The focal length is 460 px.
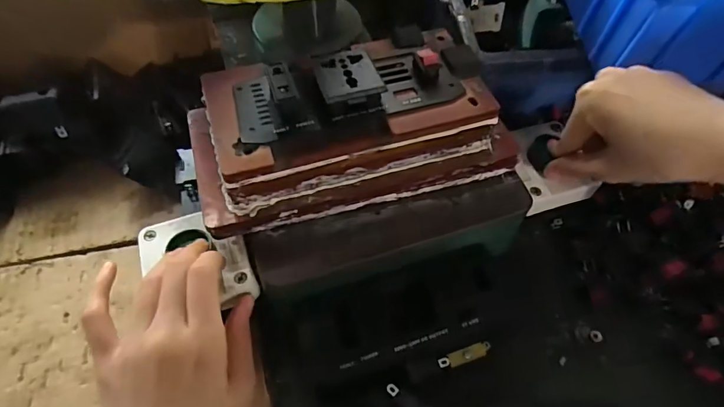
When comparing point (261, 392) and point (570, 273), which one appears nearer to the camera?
point (261, 392)

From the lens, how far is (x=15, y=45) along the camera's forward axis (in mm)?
352

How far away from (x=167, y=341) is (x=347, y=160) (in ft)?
0.458

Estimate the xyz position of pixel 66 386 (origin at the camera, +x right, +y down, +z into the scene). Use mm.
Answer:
(-192, 119, 297)

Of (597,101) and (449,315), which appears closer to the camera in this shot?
(597,101)

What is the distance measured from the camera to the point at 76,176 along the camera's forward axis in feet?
1.211

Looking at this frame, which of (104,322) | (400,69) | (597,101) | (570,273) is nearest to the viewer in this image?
(104,322)

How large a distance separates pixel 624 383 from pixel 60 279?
41.0 centimetres

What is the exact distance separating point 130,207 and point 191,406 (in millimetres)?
203

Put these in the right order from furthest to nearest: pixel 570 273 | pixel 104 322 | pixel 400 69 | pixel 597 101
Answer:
pixel 570 273
pixel 400 69
pixel 597 101
pixel 104 322

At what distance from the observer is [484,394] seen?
297 millimetres

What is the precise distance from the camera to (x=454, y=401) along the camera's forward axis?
0.286 meters

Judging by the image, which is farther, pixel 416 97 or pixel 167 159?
pixel 167 159

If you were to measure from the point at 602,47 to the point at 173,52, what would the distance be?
0.354 meters

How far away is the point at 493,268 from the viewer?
32.4cm

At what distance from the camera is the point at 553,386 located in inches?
12.52

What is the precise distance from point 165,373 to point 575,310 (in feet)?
0.927

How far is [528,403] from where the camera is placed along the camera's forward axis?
30.6 cm

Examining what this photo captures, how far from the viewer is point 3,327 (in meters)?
0.314

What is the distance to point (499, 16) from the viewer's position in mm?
416

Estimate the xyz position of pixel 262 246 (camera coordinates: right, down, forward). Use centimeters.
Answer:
(-6.4, 2.8, 29.4)

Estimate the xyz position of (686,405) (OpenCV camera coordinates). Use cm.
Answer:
(22.0, 13.7, 30.9)

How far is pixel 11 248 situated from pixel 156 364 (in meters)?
0.209
